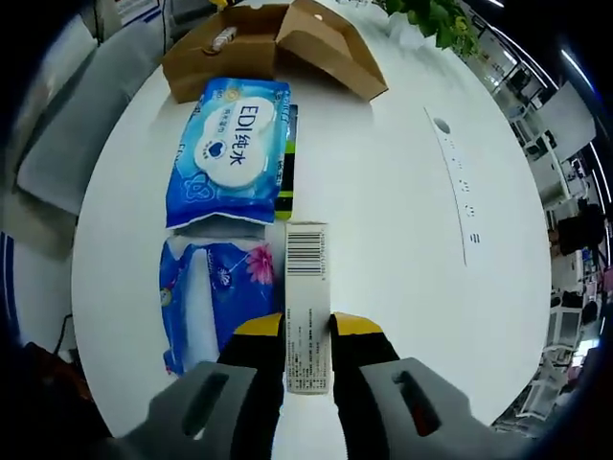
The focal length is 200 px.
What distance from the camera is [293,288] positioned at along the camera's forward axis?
0.381 feet

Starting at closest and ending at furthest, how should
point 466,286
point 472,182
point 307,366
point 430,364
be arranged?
point 307,366, point 430,364, point 466,286, point 472,182

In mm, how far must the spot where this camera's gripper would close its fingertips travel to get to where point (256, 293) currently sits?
48

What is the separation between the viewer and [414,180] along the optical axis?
22.9 cm

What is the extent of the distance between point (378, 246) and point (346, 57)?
0.218 meters

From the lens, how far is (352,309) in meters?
0.178

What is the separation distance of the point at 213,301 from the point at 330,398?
0.509 feet

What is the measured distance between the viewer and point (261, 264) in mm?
143

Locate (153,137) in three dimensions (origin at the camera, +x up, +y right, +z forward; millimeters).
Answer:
(124, -214, 200)

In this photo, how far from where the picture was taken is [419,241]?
0.207 meters

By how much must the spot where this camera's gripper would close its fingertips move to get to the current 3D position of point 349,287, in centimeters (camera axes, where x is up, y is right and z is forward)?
(-0.2, 2.8, 5.5)

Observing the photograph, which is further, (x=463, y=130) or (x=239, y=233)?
(x=463, y=130)

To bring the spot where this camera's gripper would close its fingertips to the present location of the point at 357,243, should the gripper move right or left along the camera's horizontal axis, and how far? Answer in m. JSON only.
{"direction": "right", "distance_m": 0.039}

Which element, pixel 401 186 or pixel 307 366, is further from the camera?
pixel 401 186

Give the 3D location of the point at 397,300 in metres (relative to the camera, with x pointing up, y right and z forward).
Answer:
(-0.077, 0.094, 0.185)

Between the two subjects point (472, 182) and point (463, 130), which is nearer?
point (472, 182)

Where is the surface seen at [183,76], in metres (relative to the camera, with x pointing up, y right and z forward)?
(0.199, -0.165, 0.173)

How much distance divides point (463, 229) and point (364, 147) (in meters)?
0.181

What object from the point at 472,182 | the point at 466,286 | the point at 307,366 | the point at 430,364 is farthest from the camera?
the point at 472,182

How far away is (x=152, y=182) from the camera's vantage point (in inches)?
7.24

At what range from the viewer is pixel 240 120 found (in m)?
0.175

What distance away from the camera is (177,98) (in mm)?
208

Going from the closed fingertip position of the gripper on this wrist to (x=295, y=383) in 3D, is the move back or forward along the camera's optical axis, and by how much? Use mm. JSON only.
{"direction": "back", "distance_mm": 32}

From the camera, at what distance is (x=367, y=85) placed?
0.696 feet

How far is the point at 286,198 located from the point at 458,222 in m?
0.233

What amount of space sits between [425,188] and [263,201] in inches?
8.08
